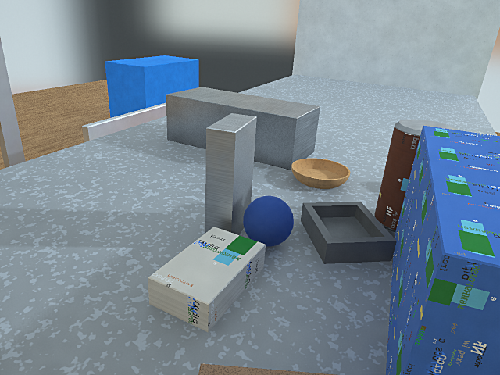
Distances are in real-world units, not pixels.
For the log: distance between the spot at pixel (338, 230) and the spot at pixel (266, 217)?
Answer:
about 9.9 centimeters
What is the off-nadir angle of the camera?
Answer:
about 65 deg
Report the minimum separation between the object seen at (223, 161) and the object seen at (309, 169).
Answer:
about 12.5 centimeters
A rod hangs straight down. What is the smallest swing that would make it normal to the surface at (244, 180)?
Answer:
about 90 deg
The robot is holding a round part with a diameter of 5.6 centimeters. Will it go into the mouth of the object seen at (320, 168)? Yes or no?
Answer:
yes
